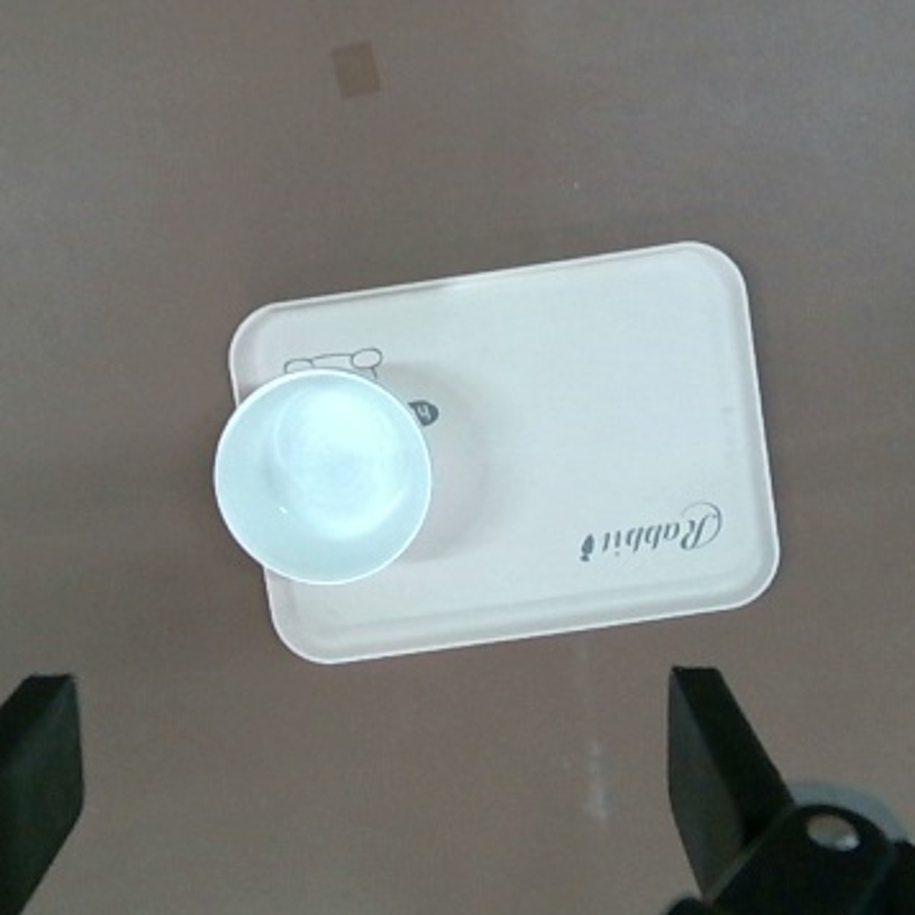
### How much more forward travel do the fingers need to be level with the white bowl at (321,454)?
41.2 centimetres.

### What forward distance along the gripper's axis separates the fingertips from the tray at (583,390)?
42.2 centimetres.

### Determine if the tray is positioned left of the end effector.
No.

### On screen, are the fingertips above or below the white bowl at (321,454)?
Below.

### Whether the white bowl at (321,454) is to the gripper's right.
No.

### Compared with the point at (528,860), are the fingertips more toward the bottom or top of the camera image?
Top.

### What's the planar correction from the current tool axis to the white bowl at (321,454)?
6.0 centimetres left, 5.6 centimetres down.

